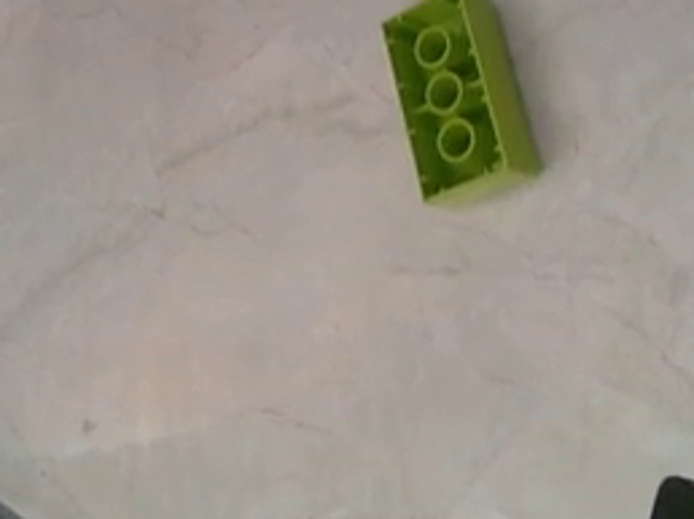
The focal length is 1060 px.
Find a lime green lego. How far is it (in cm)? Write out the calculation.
Position in the image: (458, 87)
Endpoints: (404, 110), (515, 78)
Size in the image = √((515 - 404)² + (110 - 78)²) = 116 px
Real size ≈ 3.6 cm
Distance = focal length × real size / size in the image = 1060 × 3.6 / 116 = 32.9 cm
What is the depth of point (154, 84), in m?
0.457
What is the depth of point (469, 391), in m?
0.334
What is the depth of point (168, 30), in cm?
45.6
